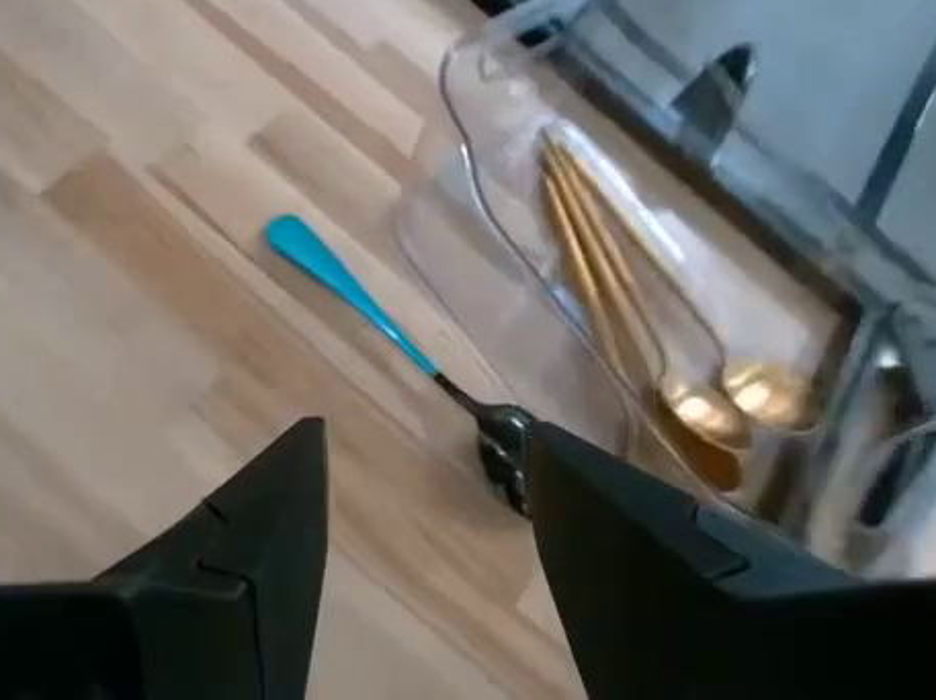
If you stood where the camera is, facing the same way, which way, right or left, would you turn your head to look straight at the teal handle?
left

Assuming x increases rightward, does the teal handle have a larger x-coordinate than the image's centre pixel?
no

